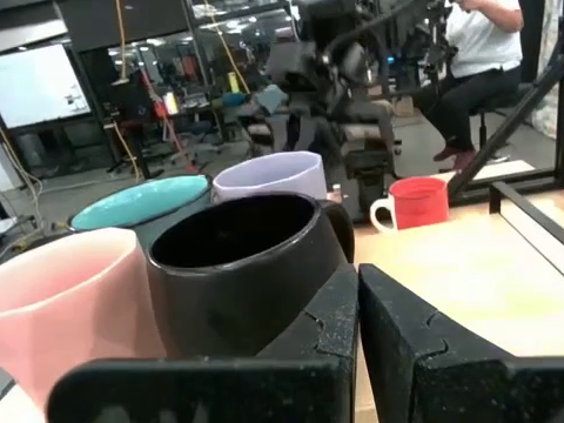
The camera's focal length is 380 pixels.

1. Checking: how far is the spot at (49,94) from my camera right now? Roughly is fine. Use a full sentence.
The distance from the camera to the spot at (49,94) is 4.95 m.
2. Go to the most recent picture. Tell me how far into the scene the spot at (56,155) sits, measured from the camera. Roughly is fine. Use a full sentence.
Along the camera's viewing axis, the spot at (56,155) is 5.22 m out.
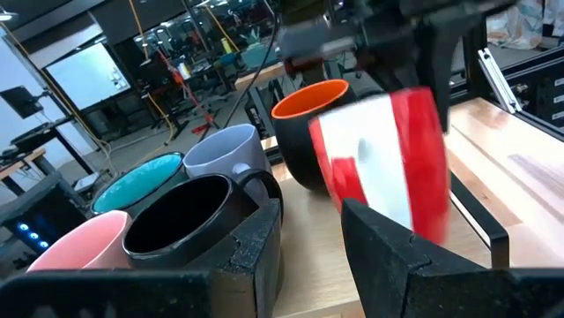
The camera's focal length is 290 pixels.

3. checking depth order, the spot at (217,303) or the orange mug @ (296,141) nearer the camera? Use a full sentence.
The spot at (217,303) and the orange mug @ (296,141) differ in depth, and the closer of them is the spot at (217,303).
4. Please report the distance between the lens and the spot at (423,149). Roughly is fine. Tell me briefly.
The camera depth at the spot at (423,149) is 0.16 m.
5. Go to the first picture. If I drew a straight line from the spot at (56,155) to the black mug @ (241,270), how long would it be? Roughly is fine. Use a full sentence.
Between the spot at (56,155) and the black mug @ (241,270), the distance is 5.88 m.
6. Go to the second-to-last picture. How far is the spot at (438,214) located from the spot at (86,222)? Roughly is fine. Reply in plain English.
Straight-line distance, the spot at (438,214) to the spot at (86,222): 0.46 m.
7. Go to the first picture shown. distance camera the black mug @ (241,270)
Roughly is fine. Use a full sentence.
The estimated depth of the black mug @ (241,270) from the camera is 0.15 m.
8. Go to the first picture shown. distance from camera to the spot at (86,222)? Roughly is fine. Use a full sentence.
Looking through the camera, the spot at (86,222) is about 0.30 m away.
